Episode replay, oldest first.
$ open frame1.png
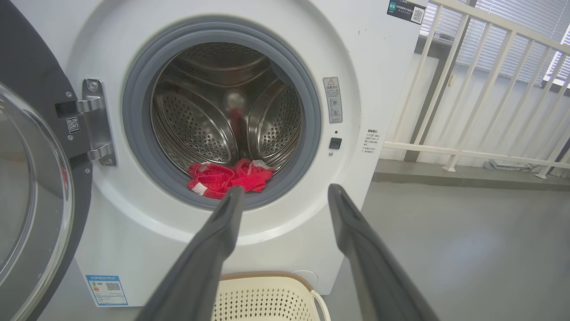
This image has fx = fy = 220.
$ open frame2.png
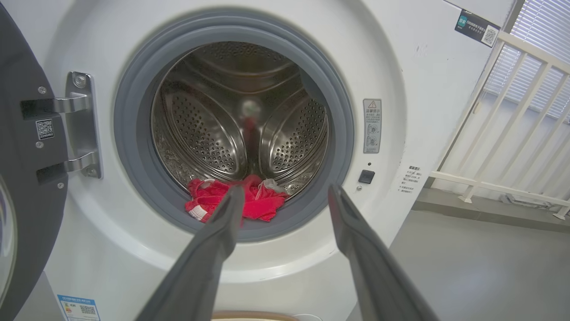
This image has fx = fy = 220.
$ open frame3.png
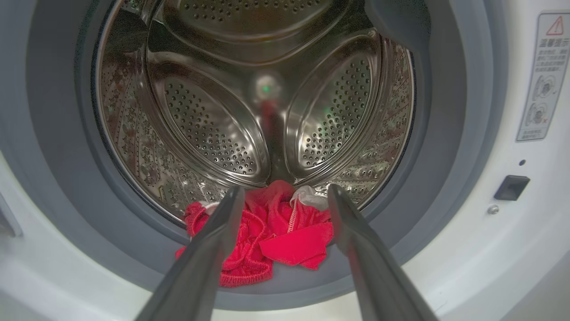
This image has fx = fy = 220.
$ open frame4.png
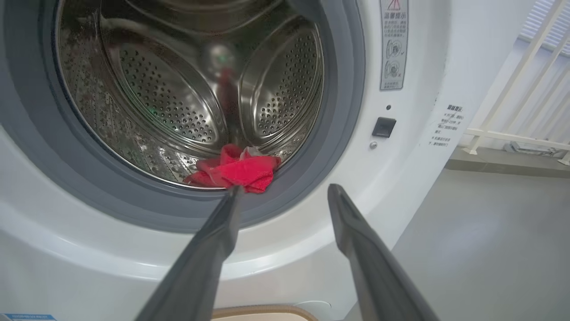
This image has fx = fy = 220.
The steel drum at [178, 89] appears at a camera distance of 50.9 centimeters.
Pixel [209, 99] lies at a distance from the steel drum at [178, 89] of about 7.5 centimeters.
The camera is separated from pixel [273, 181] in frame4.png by 30.1 centimeters.
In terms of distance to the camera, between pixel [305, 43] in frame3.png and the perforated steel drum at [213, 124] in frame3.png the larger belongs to the perforated steel drum at [213, 124] in frame3.png.
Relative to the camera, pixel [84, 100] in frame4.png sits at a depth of 38.2 centimeters.
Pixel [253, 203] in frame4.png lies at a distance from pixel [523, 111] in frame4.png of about 195.6 centimeters.
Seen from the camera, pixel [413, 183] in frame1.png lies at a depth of 148.9 centimeters.
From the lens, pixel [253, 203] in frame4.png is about 27.9 centimeters away.
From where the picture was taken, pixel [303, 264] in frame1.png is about 52.7 centimeters away.
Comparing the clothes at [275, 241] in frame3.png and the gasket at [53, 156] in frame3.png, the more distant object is the clothes.
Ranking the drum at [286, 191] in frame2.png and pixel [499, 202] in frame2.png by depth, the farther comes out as pixel [499, 202] in frame2.png.
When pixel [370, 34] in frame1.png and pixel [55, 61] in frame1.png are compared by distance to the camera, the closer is pixel [55, 61] in frame1.png.
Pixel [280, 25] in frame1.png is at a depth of 31.8 centimeters.
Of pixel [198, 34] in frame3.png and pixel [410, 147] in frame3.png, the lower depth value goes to pixel [410, 147] in frame3.png.
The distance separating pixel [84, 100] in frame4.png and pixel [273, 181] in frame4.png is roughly 39.2 centimeters.
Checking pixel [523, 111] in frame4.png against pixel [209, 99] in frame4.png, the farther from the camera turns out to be pixel [523, 111] in frame4.png.
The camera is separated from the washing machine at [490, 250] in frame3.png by 19.1 centimeters.
